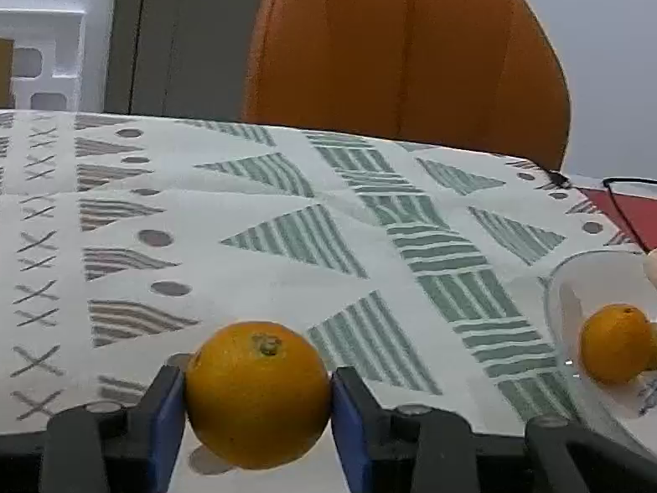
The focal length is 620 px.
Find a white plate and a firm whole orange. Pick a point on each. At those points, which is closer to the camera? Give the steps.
White plate: at (647, 412), depth ≈ 26.7 cm
Firm whole orange: at (256, 386), depth ≈ 13.6 cm
Compare the depths: 13.6 < 26.7
Answer: firm whole orange
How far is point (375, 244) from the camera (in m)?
0.364
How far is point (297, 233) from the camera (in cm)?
35.8
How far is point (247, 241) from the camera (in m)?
0.342
